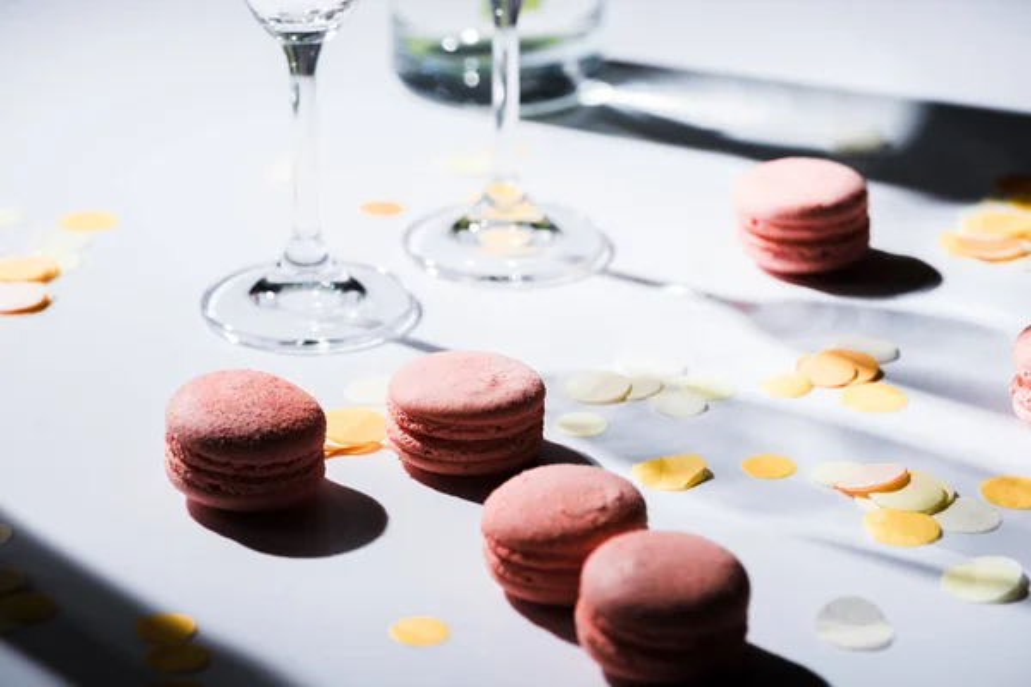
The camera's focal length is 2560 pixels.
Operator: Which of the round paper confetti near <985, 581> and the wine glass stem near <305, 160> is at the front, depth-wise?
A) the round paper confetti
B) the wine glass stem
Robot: A)
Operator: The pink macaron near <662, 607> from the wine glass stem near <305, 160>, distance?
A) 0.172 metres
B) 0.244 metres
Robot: B)
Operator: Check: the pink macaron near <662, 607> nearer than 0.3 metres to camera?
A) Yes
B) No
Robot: B)
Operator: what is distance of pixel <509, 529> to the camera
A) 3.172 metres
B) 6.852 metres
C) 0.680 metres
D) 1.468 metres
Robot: C)
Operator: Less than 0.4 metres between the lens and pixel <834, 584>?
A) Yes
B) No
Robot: B)
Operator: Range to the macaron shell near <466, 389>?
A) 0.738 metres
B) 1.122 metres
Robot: A)
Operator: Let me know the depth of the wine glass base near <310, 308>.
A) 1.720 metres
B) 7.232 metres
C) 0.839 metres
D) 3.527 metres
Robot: C)
